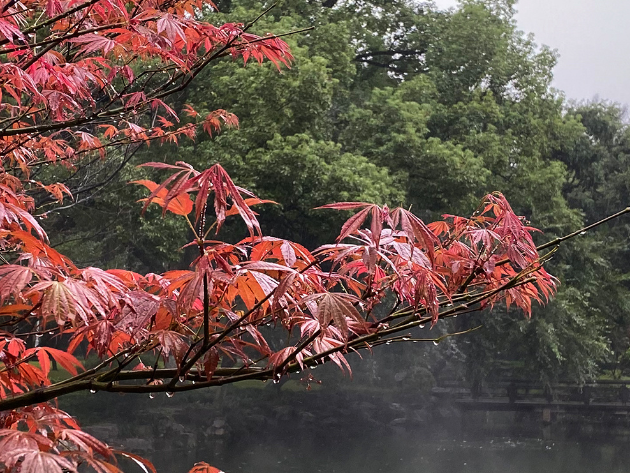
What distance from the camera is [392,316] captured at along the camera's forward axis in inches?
67.2

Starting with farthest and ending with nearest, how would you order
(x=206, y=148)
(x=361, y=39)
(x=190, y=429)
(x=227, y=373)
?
(x=361, y=39)
(x=190, y=429)
(x=206, y=148)
(x=227, y=373)

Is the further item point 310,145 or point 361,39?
point 361,39

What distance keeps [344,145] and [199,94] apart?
9.49 ft

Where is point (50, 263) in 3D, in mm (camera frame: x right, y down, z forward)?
(-440, 45, 1647)

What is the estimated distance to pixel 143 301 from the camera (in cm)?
161

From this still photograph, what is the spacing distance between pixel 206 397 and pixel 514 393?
21.2ft

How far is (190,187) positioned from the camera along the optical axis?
1884mm

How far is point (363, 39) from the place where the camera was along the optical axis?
17.1 metres

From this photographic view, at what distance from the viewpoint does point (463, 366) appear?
19915mm

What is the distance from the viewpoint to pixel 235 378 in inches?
64.2

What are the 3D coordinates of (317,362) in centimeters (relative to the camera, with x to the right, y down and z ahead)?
(0, 21, 164)

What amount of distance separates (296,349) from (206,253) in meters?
0.21

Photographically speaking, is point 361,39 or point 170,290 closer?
point 170,290

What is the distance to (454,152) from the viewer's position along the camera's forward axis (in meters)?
14.0

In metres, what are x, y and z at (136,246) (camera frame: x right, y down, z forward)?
(-2.48, 0.15, 13.78)

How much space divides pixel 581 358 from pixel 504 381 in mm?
2275

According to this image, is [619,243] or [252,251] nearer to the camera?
[252,251]

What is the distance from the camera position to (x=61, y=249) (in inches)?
481

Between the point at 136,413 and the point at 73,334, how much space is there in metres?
13.6

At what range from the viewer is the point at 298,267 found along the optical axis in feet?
5.46

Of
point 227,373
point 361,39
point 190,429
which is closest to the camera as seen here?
point 227,373

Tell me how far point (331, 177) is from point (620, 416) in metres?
9.44
